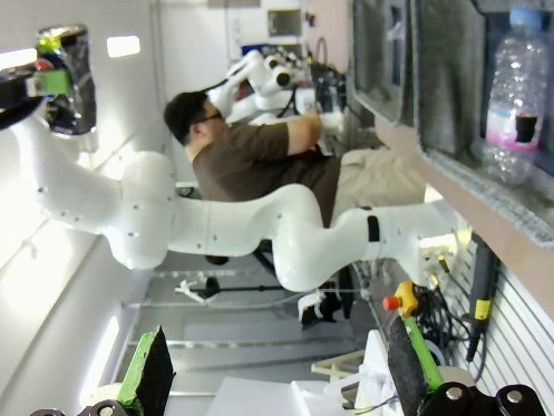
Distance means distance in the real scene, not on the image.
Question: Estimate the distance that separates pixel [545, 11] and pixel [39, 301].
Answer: 271.7 centimetres

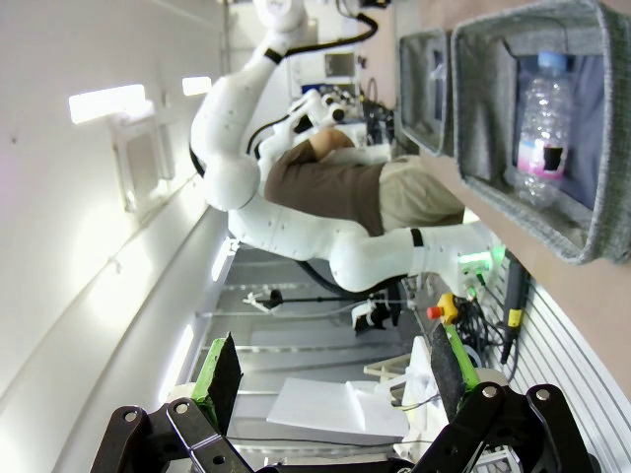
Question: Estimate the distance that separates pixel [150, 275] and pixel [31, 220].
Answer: 137.1 centimetres

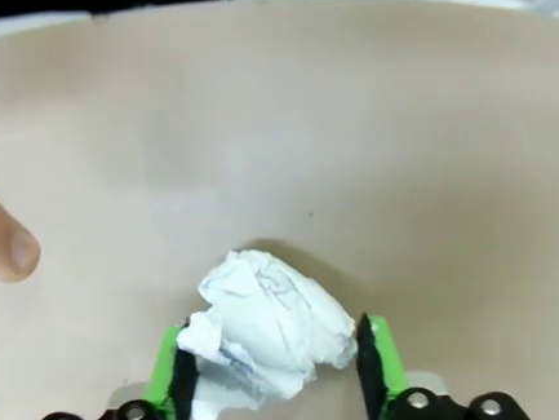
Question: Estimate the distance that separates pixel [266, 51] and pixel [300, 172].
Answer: 4.2 centimetres

